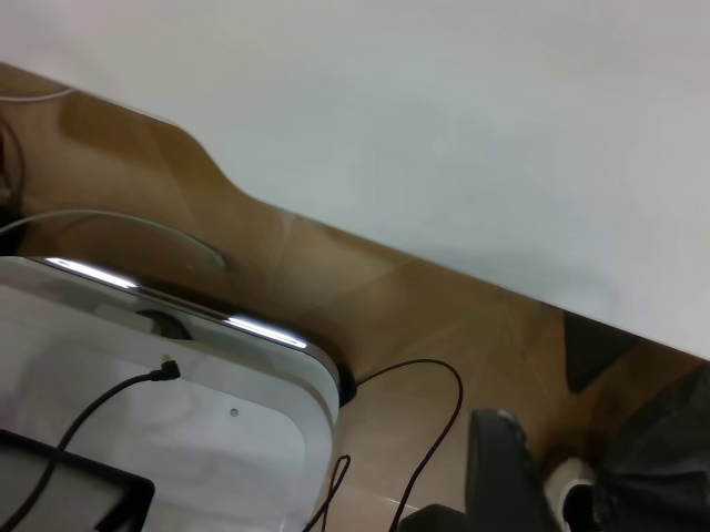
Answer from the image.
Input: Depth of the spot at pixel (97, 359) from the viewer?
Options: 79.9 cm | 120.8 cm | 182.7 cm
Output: 79.9 cm
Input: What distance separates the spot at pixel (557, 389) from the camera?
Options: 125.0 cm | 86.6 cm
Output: 125.0 cm
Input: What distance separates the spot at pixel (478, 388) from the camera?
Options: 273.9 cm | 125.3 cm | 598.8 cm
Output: 125.3 cm
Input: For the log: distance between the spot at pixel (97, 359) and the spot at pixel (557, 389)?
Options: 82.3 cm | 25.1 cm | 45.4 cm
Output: 82.3 cm
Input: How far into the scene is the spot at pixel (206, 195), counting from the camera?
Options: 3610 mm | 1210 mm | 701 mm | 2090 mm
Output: 1210 mm
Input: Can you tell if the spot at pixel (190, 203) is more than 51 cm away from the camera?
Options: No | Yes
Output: Yes
